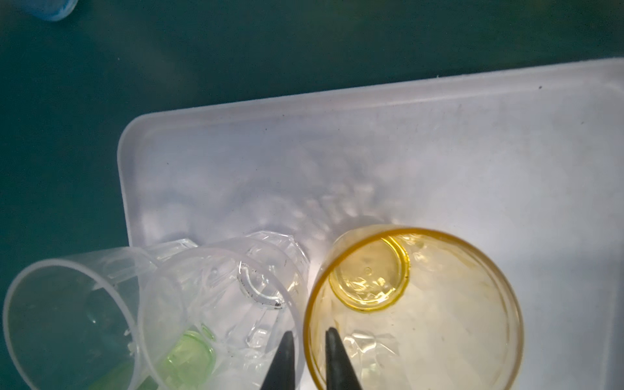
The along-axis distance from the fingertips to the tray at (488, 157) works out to 9.2 cm.
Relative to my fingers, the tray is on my right.
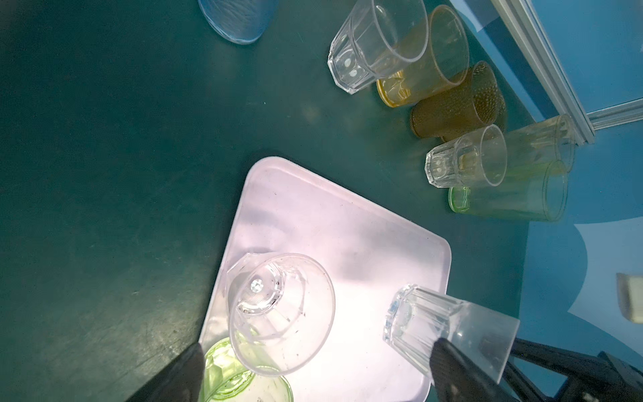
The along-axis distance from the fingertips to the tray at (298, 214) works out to 17.6 cm.
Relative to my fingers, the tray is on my left.
